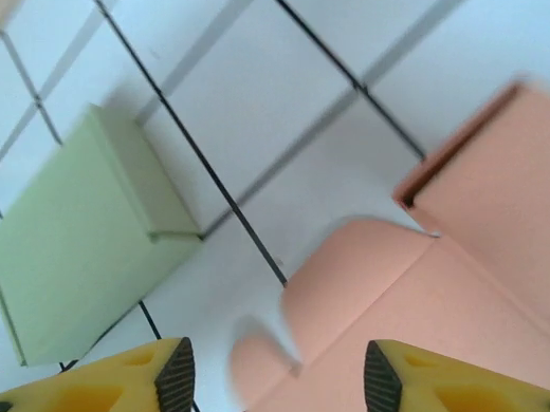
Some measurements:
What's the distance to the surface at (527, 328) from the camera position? It's roughly 7.1 inches from the lens.
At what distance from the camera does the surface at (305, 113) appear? About 9.3 inches.
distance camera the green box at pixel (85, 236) Estimated at 10.1 inches.
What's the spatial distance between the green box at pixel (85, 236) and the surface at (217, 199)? approx 3.3 inches
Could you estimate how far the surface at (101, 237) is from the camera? Maybe 9.9 inches.
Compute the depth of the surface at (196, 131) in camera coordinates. I'd estimate 10.7 inches.
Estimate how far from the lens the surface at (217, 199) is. Its depth is about 10.3 inches.
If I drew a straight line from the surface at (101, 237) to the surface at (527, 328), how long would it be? About 9.0 inches.
